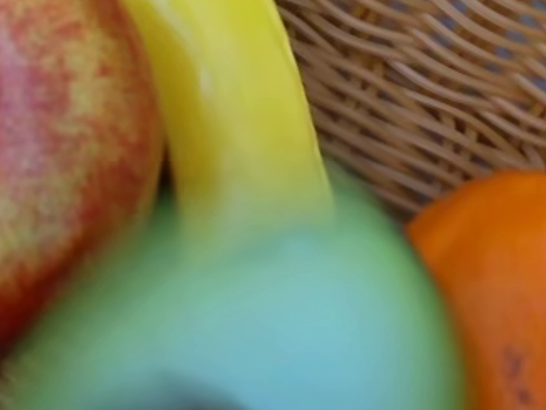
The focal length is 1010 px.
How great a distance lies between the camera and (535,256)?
17.4 centimetres

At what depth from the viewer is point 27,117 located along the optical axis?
144 millimetres

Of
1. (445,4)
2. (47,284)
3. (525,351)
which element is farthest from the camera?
(445,4)

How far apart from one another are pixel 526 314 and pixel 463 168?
67 millimetres

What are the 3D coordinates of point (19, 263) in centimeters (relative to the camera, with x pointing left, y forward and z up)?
(3.7, 14.4, -0.8)

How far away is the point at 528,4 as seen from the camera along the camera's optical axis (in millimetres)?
216

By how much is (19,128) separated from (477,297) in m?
0.081

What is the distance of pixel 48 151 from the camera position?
145mm

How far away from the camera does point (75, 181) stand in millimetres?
147

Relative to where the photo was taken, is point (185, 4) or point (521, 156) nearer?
point (185, 4)

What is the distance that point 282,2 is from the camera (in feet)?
0.755

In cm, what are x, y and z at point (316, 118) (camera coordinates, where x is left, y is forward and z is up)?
(-1.0, 23.2, 2.0)

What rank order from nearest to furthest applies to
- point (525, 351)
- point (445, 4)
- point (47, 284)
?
point (47, 284) < point (525, 351) < point (445, 4)

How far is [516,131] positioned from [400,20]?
0.037m

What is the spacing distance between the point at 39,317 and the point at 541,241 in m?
0.085

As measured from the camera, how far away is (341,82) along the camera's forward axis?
0.232 metres

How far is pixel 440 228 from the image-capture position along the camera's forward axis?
0.186 metres

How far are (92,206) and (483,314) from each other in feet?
0.225

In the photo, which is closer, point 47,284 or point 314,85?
point 47,284

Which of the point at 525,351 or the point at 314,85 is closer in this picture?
the point at 525,351

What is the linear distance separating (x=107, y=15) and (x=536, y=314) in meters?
0.086

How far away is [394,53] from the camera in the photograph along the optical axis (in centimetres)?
23.0

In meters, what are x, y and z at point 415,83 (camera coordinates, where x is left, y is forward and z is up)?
(-0.032, 0.232, 0.028)
